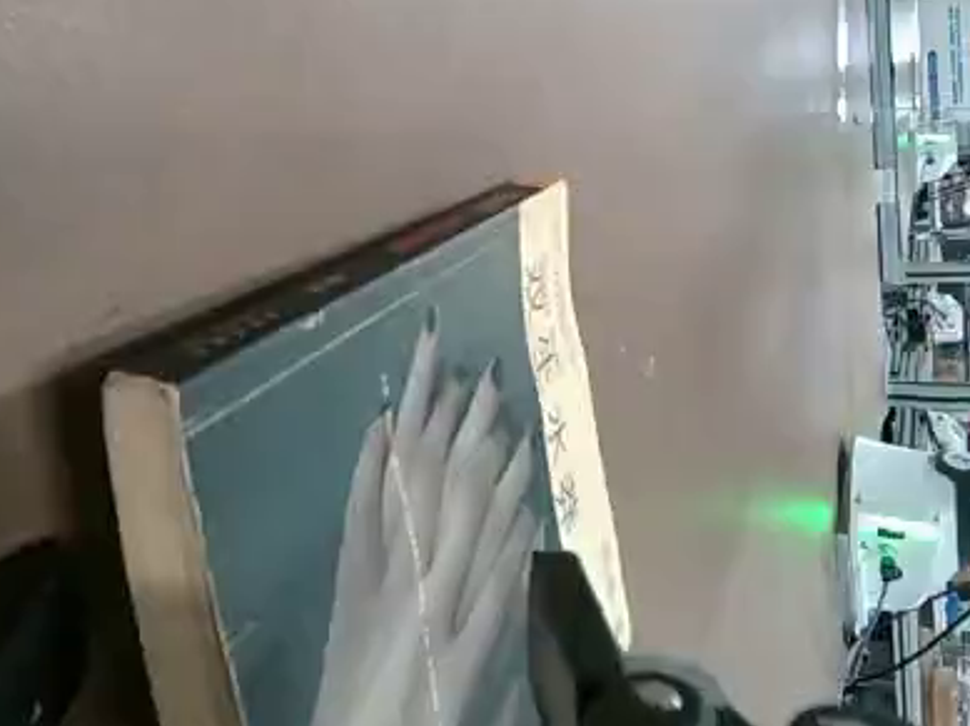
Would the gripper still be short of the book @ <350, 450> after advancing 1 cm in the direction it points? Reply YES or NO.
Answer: YES.
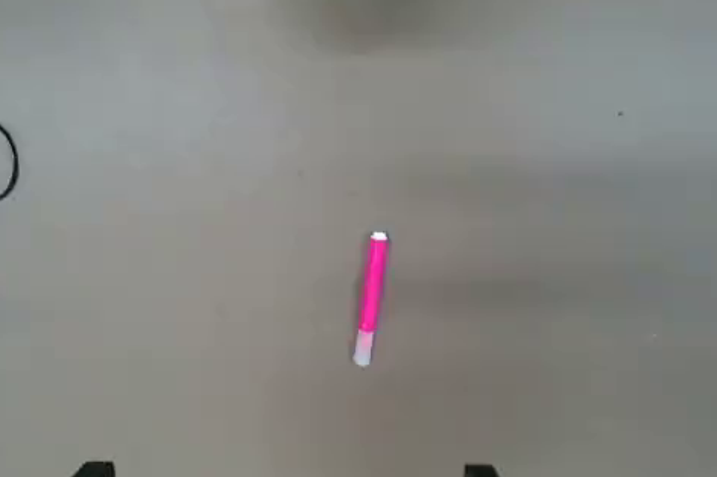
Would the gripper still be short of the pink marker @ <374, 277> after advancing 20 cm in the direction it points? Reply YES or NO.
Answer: YES.
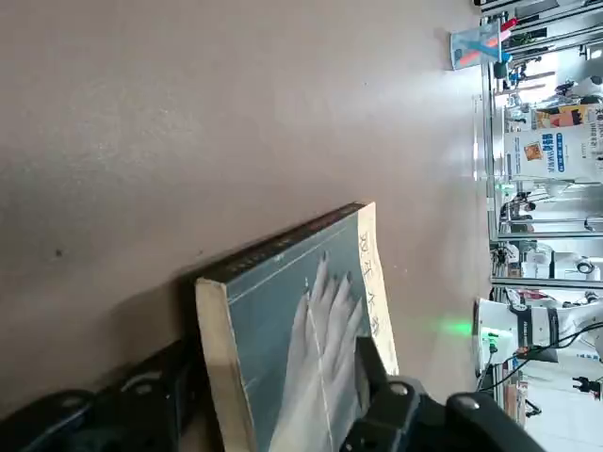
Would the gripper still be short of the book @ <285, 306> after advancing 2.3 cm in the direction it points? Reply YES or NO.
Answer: NO.
